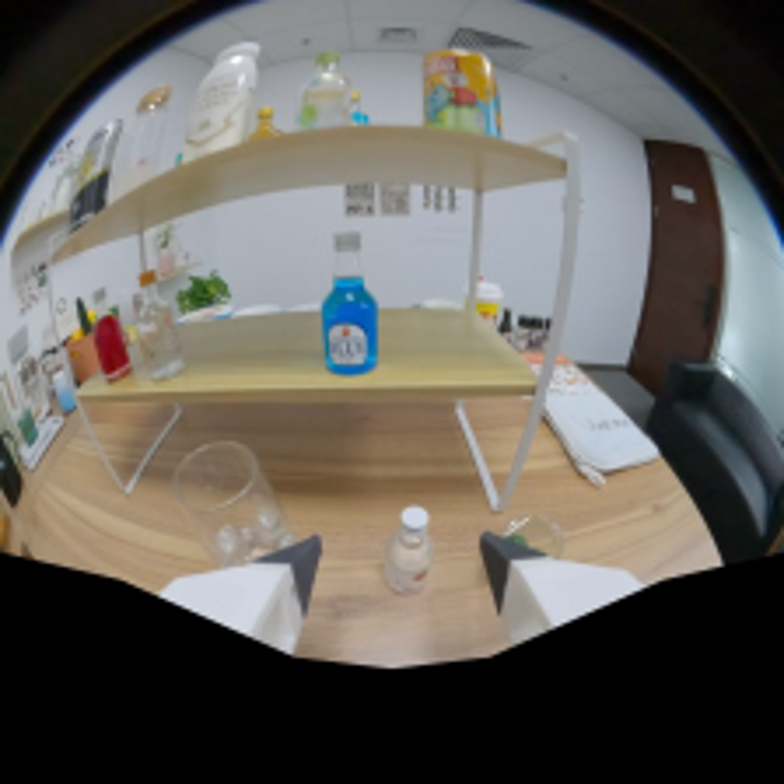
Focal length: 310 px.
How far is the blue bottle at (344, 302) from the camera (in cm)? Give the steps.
True size ≈ 3.4 cm
Opposite edges: (323, 302), (372, 302)
Apparent size = 372 - 323 = 49 px
Distance = focal length * true size / apparent size = 310 * 3.4 / 49 = 21.5 cm
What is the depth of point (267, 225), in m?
1.641
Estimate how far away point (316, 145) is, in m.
0.127
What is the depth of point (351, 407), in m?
0.470
